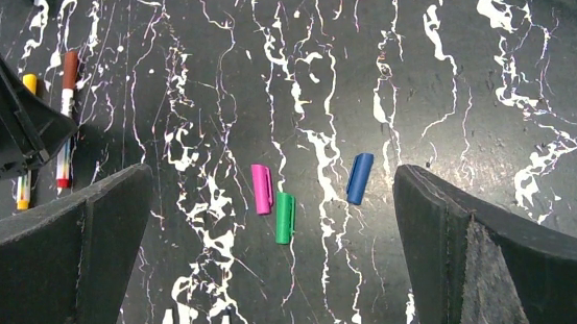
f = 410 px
If I tell you to grab whichever is farther left in the image, which do you take, the red-brown cap seen at (x=72, y=56) or the green cap seen at (x=286, y=202)?
Options: the green cap | the red-brown cap
Answer: the red-brown cap
Packing a shelf left to right in the order shown in the photo, does the red-brown cap seen at (x=72, y=56) go in before or after the pink cap seen at (x=263, y=189)?
Options: before | after
Answer: before
If I drag the blue cap seen at (x=362, y=164) straight away from the pink cap seen at (x=263, y=189), which way does it move in the image, right or left?
Options: right | left
Answer: right
